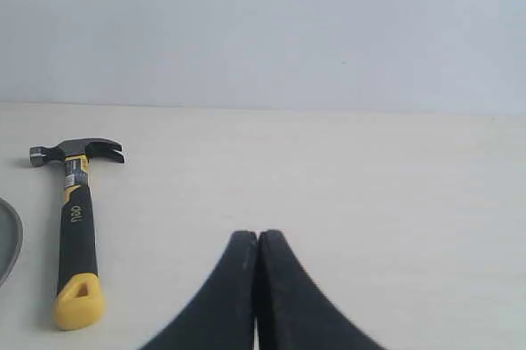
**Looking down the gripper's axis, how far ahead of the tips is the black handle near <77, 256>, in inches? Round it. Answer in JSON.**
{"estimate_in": 8}

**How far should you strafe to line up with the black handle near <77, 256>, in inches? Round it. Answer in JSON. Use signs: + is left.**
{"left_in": 6}

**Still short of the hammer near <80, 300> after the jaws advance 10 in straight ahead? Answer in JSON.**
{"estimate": false}

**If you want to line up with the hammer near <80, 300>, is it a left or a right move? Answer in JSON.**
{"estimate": "left"}

